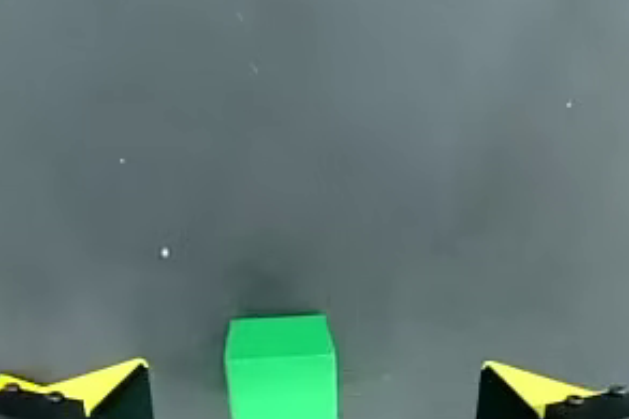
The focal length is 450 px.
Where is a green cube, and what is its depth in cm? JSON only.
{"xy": [280, 359], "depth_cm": 11.4}
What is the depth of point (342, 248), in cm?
14.2
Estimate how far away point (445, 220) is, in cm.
14.5
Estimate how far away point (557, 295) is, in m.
0.15
